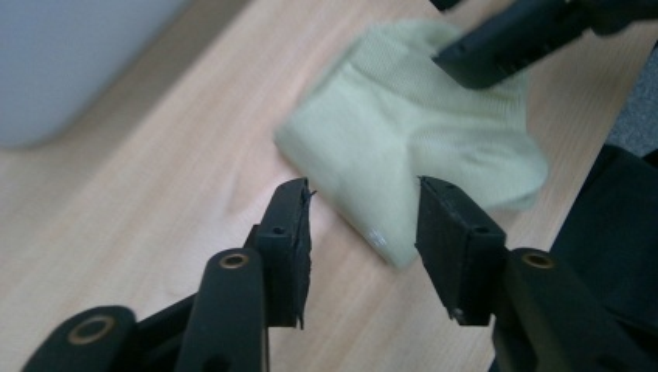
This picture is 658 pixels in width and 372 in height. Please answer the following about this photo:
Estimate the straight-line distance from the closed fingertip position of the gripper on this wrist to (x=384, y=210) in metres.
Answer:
0.030

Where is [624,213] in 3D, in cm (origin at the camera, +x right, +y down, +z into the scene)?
(19.6, 1.8, 22.1)

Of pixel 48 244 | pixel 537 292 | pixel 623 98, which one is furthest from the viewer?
pixel 623 98

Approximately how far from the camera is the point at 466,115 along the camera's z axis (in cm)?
15.5

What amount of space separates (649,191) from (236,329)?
293 millimetres

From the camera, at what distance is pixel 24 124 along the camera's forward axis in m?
0.138

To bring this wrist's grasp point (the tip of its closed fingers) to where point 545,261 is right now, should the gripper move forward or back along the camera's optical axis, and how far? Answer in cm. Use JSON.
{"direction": "back", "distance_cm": 4.5}

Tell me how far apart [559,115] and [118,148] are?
21.5 centimetres

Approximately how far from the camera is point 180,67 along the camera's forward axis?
167 mm

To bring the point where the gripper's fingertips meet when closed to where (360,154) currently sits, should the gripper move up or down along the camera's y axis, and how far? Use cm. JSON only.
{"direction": "up", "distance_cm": 2.2}

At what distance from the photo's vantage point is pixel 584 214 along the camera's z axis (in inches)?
8.77

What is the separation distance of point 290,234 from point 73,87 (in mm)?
134

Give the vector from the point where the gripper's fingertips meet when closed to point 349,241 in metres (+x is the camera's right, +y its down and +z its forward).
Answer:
(0.000, 0.017, 0.037)

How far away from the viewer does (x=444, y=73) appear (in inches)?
6.05

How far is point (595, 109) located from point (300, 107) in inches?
5.88

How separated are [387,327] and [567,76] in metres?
0.157

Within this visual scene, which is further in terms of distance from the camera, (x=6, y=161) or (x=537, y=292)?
(x=6, y=161)

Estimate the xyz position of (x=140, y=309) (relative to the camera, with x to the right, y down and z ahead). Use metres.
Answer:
(-0.079, 0.052, 0.140)

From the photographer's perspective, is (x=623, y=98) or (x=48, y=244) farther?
(x=623, y=98)

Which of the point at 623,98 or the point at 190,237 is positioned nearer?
the point at 190,237

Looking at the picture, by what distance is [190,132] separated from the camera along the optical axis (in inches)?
6.28

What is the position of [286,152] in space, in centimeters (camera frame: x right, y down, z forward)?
(-2.0, -1.6, 15.6)

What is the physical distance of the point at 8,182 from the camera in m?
0.151

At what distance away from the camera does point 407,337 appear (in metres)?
0.142

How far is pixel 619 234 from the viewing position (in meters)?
0.215

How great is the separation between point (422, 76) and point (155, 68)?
0.130 m

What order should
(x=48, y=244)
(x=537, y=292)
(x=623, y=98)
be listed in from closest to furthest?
(x=537, y=292), (x=48, y=244), (x=623, y=98)
